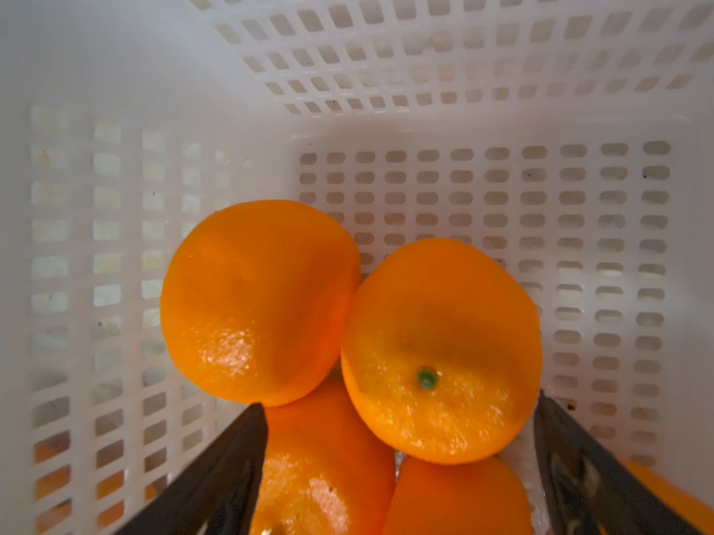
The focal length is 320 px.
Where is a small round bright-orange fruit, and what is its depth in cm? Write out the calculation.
Pixel: (455, 500)
Endpoints: (393, 495), (527, 495)
Span in pixels = 527 - 393 = 134 px
True span ≈ 4.6 cm
Distance from the camera = focal length · true span / span in pixels = 320 · 4.6 / 134 = 11.0 cm
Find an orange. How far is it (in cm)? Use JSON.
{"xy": [263, 277], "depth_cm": 10.7}
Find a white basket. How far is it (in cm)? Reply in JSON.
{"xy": [600, 117], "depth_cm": 14.1}
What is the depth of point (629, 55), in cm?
11.2
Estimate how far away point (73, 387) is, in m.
0.104
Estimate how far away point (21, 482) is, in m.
0.096
